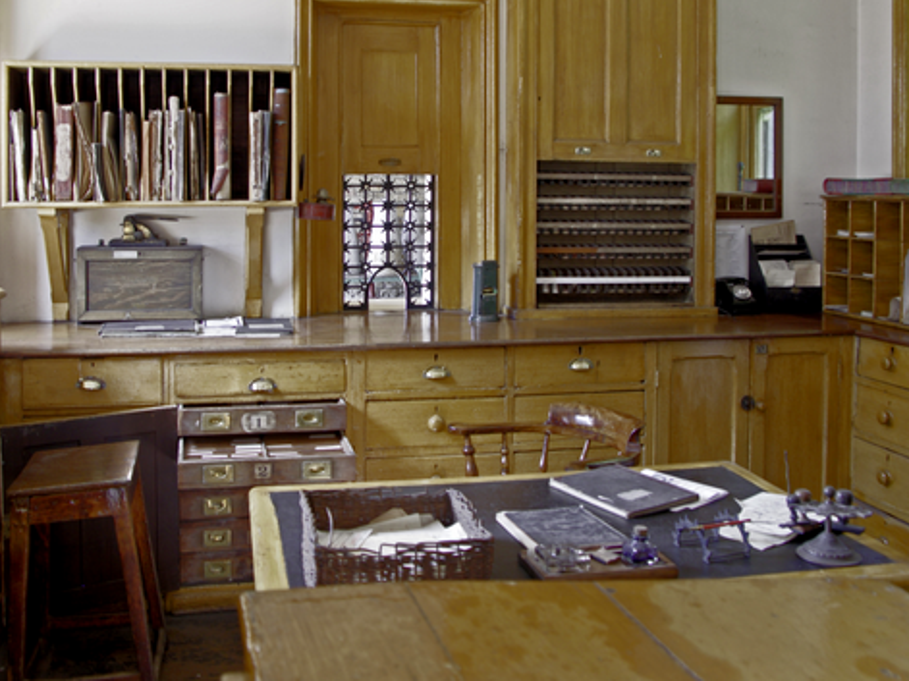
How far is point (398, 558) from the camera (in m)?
1.615
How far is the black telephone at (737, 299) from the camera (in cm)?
463.7
